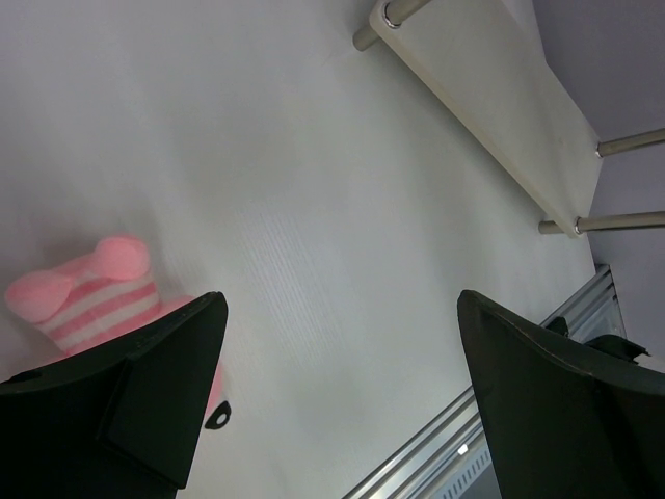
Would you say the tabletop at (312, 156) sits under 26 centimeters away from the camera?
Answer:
No.
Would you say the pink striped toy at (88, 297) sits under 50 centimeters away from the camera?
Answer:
Yes.
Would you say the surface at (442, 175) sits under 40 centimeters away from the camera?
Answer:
No.
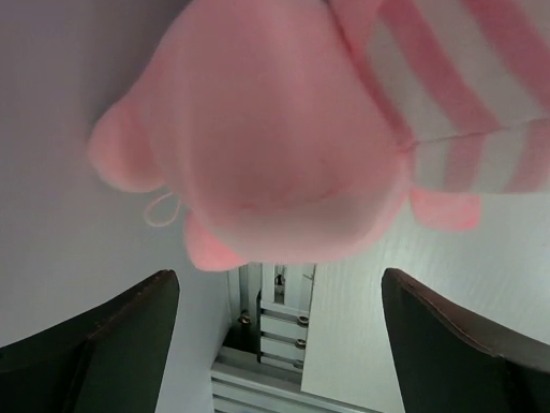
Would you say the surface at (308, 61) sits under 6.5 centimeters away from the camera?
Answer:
No.
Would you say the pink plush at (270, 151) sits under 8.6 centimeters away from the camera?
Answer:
No.
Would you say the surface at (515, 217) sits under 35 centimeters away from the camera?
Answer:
Yes.
